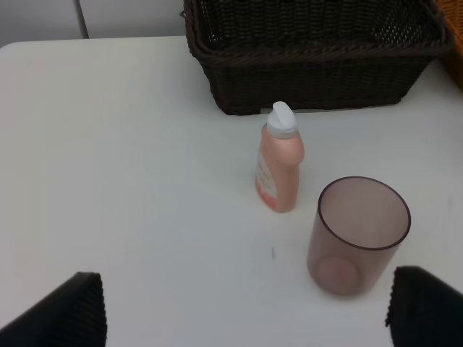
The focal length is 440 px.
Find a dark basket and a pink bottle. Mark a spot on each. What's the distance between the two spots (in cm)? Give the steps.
Dark basket: pixel (312, 79), depth ≈ 51.1 cm
Pink bottle: pixel (278, 165), depth ≈ 41.5 cm
Gap across the image ≈ 11.2 cm
Depth gap = 51.1 − 41.5 = 9.6 cm
Distance = √(gap across the image² + depth gap²) = √(11.2² + 9.6²) = 14.8 cm
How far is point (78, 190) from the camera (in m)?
0.480
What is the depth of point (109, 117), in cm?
55.6
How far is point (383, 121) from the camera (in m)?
0.555
